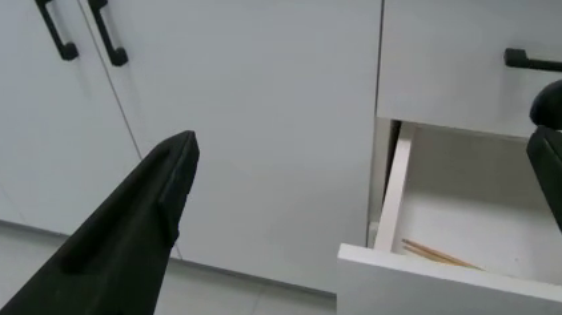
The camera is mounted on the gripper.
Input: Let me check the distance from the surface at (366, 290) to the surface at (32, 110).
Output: 61.3 centimetres
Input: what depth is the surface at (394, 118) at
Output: 54.8 centimetres
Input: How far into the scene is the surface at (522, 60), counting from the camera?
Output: 43.1 centimetres
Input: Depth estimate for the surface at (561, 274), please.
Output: 54.5 centimetres
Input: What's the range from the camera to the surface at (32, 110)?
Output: 75.6 centimetres
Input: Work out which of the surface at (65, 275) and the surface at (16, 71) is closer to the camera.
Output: the surface at (65, 275)
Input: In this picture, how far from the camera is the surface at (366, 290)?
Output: 44.0 centimetres
